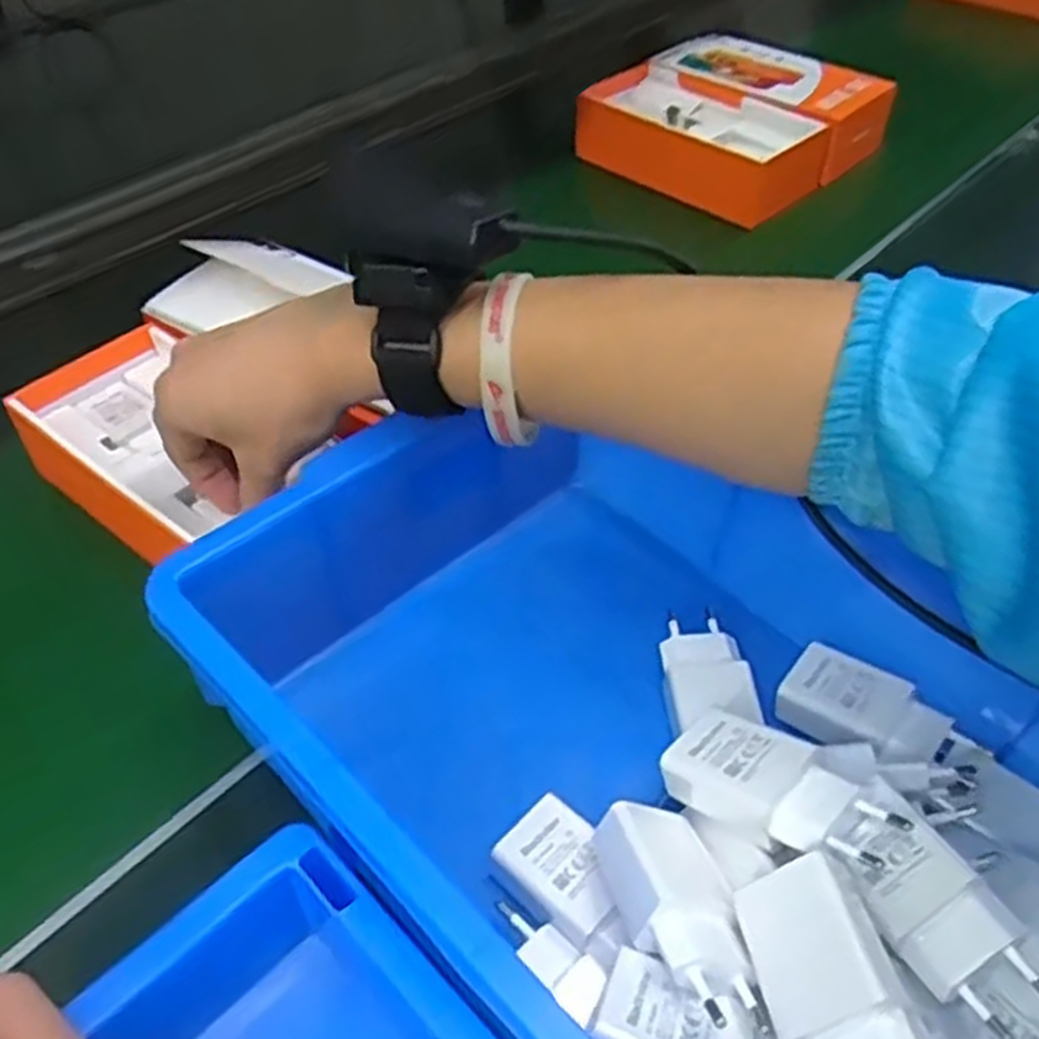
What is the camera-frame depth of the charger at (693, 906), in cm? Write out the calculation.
Edges: (628, 801), (740, 1038)
Actual size across the line of sight ≈ 8.8 cm
Size in the image = √((740 - 628)² + (1038 - 801)²) = 262 px
Focal length ≈ 940 px
Depth = focal length · actual size / size in the image = 940 · 8.8 / 262 = 31.6 cm
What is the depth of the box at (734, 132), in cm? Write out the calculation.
Edges: (588, 87), (856, 164)
Actual size across the line of sight ≈ 23.4 cm
Size in the image = √((856 - 588)² + (164 - 87)²) = 279 px
Depth = focal length · actual size / size in the image = 940 · 23.4 / 279 = 78.8 cm
